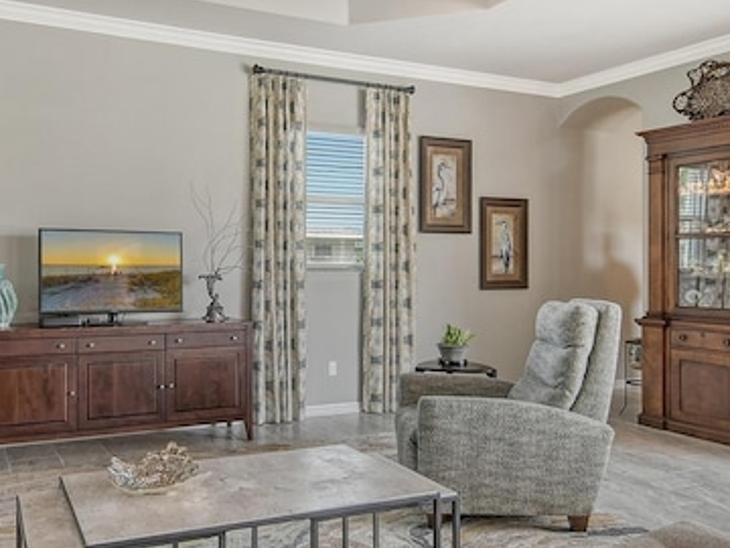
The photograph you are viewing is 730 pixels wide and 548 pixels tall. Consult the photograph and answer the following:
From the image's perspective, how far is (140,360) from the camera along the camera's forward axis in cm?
430

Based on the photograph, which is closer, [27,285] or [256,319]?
[27,285]

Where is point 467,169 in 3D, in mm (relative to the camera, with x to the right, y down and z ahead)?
(882, -937, 6313)

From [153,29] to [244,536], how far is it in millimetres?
3536

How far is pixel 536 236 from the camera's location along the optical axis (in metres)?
6.80

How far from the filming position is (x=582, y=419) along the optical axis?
10.8ft

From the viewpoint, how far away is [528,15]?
4820 mm

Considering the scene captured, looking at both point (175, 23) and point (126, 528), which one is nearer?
point (126, 528)

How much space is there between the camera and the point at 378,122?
575cm

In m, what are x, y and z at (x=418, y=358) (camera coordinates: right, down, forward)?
(0.44, 0.73, 6.14)

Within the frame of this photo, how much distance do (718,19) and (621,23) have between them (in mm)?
609

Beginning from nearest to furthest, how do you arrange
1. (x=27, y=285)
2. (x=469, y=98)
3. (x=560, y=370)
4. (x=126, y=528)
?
(x=126, y=528)
(x=560, y=370)
(x=27, y=285)
(x=469, y=98)

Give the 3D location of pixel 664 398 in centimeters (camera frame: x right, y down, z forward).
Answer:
(219, 93, 555)

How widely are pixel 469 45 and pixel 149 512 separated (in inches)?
177

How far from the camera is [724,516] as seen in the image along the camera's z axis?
3.67 m

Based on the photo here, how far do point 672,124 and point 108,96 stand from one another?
14.5ft

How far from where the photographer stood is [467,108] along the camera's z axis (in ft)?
20.7

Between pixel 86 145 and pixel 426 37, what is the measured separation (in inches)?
104

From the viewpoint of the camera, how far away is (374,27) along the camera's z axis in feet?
16.3

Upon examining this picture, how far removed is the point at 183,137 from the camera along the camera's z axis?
4938 mm

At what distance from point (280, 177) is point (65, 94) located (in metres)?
1.68

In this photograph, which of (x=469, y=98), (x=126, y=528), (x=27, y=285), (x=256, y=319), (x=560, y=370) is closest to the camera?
(x=126, y=528)

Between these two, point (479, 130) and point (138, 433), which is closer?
point (138, 433)
